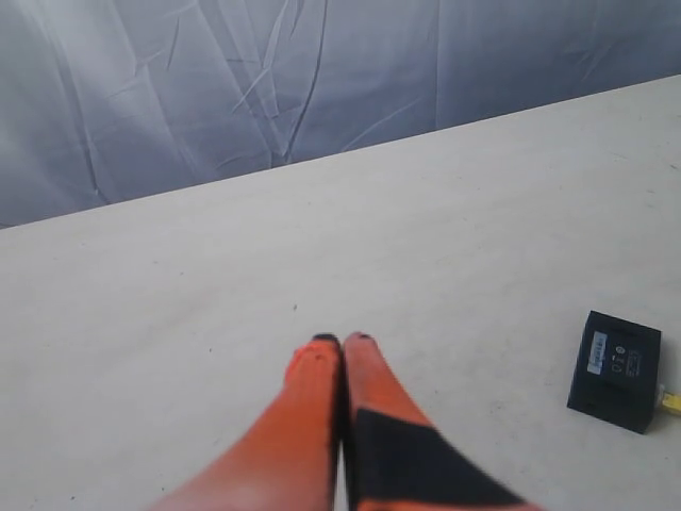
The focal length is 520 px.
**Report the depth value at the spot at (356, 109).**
approximately 31 inches

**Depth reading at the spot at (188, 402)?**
approximately 17 inches

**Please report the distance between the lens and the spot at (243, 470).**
approximately 3 inches

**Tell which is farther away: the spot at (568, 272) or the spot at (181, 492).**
the spot at (568, 272)

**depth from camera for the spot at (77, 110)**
approximately 26 inches

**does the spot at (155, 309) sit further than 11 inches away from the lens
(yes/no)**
yes

